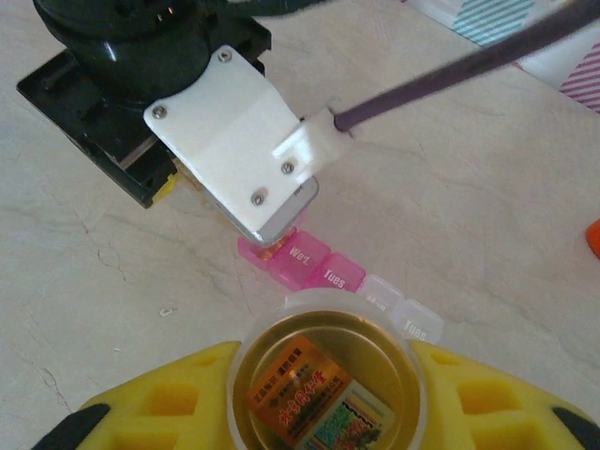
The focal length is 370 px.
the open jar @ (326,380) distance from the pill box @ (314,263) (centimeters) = 18.2
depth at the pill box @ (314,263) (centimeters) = 25.0
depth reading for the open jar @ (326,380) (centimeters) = 6.8
